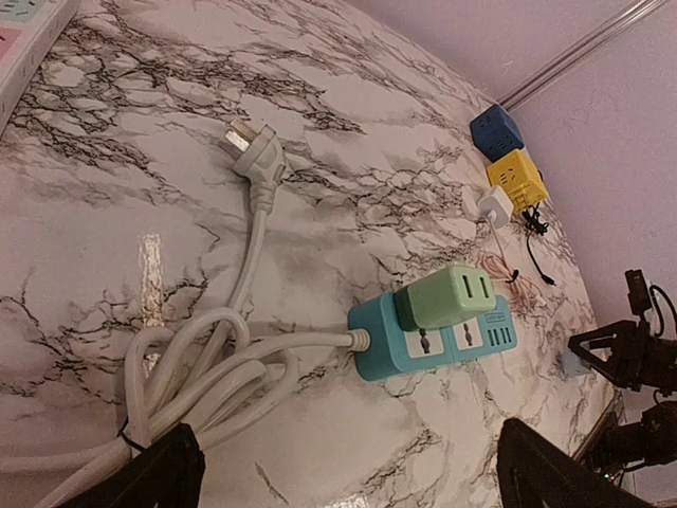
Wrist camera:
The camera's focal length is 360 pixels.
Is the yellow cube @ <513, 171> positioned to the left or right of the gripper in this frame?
right
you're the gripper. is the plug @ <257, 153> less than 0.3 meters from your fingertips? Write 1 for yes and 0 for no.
1
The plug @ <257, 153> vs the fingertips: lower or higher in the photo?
higher
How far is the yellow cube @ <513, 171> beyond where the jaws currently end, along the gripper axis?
about 383 millimeters
